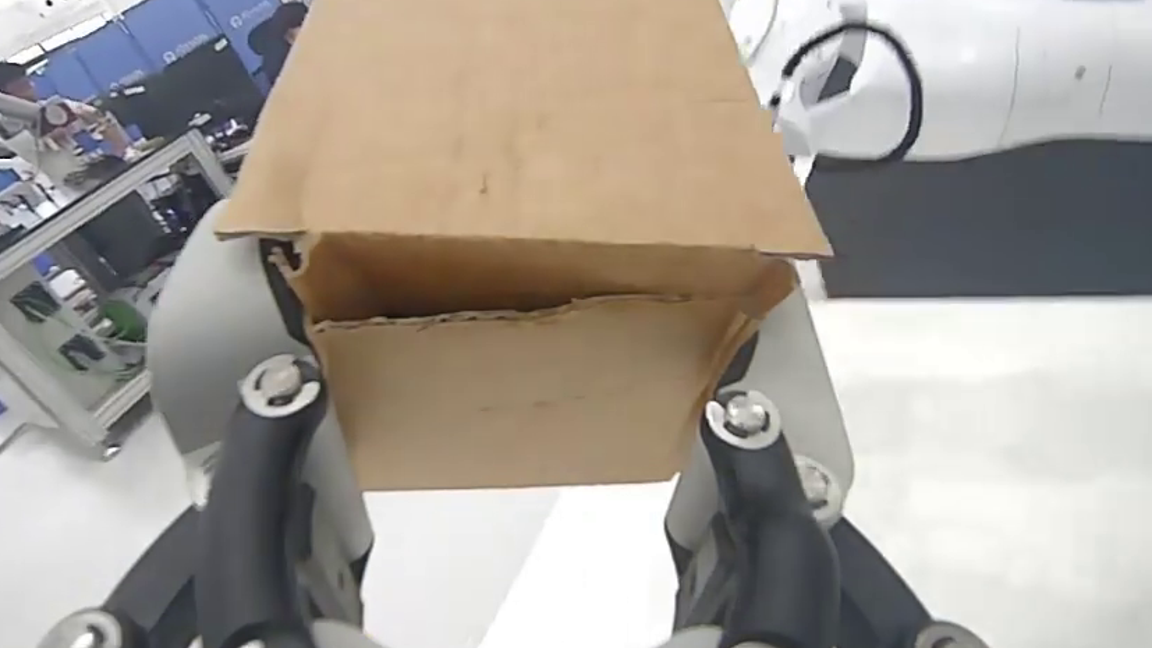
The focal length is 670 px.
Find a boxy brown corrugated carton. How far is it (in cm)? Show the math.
Location: (541, 199)
Endpoints: (219, 227), (819, 227)
Apparent size = 819 - 219 = 600 px
Real size ≈ 8.7 cm
Depth = focal length * real size / apparent size = 670 * 8.7 / 600 = 9.7 cm
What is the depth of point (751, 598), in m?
0.070
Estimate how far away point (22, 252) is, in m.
2.563
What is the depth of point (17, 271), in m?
2.630
